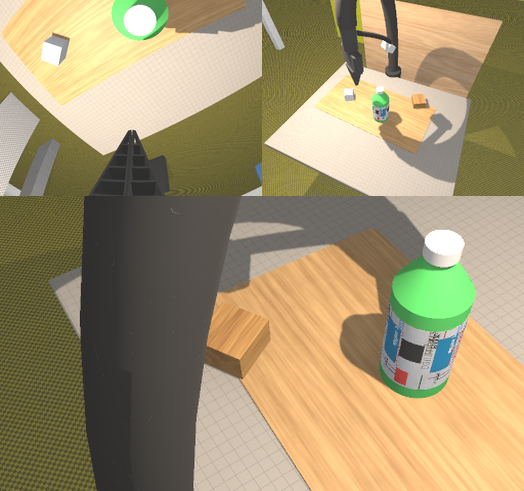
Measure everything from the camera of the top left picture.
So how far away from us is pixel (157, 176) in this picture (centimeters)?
166.0 centimeters
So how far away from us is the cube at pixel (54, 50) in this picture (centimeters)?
29.8 centimeters
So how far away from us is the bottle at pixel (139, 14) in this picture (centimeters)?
14.1 centimeters
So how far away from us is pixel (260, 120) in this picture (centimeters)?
151.1 centimeters
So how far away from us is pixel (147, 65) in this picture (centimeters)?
35.9 centimeters
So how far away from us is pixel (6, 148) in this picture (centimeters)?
112.3 centimeters
